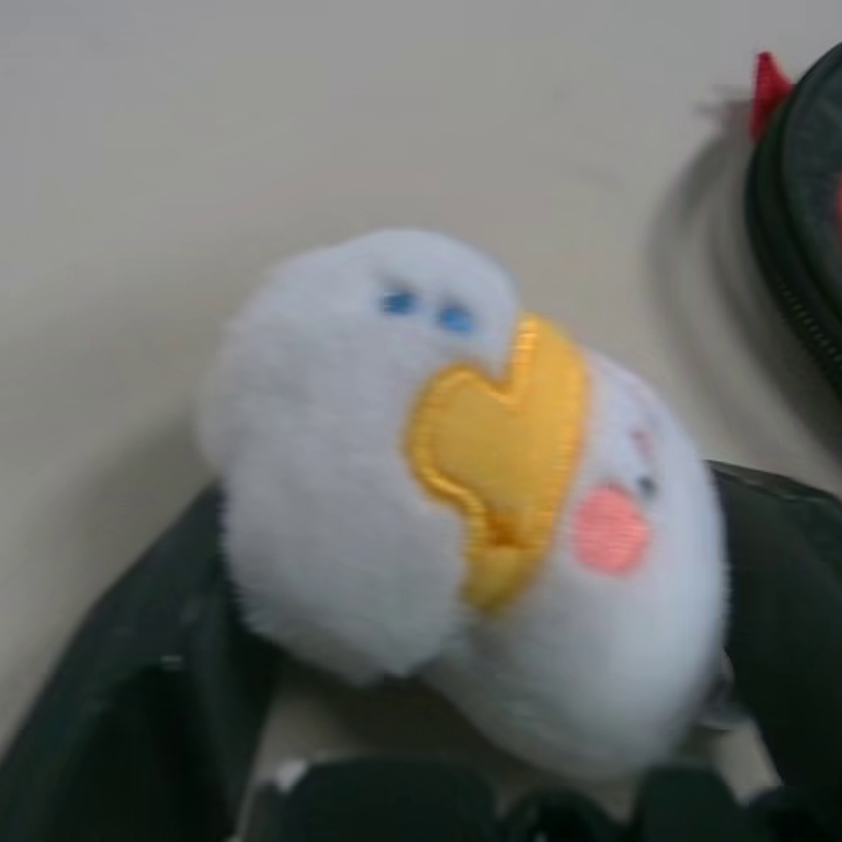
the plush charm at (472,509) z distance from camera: 7 centimeters.
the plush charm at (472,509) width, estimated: 4 centimeters.
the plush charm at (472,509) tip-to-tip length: 6 centimeters.
